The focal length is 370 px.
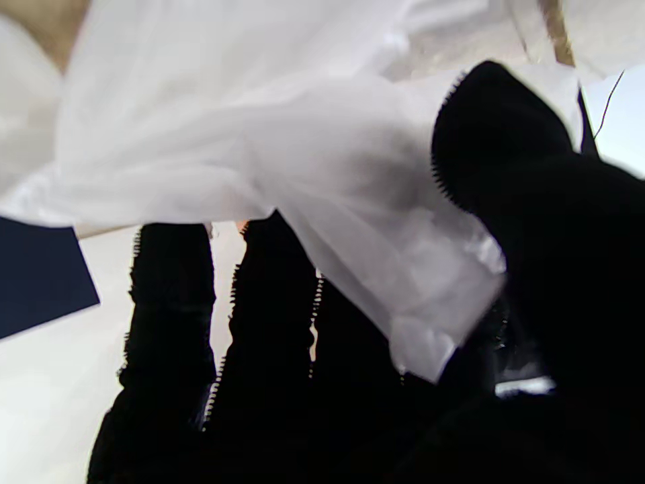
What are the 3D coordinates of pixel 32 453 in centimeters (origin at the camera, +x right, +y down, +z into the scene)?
(-37.1, 27.2, 48.2)

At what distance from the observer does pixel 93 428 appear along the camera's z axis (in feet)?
1.739

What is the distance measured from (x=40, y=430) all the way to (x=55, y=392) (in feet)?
0.155

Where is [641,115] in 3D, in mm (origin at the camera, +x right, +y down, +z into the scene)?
(937, -371, 1022)

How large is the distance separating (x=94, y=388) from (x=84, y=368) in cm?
3.2

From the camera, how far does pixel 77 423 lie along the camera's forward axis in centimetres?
51.9

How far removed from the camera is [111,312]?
1.873 ft

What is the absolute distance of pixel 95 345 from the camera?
0.549m

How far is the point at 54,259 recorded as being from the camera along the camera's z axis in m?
0.199

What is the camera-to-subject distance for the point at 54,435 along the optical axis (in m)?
0.499

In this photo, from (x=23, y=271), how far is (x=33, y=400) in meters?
0.425

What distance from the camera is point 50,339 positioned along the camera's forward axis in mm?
512

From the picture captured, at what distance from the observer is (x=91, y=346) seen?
0.546 metres

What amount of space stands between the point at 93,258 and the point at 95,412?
22.1 cm

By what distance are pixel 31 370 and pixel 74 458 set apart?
13.4 cm

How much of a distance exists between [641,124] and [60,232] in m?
1.400

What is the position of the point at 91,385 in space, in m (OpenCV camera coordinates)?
(-0.330, 0.205, 0.538)

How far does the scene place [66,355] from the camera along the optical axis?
523 millimetres
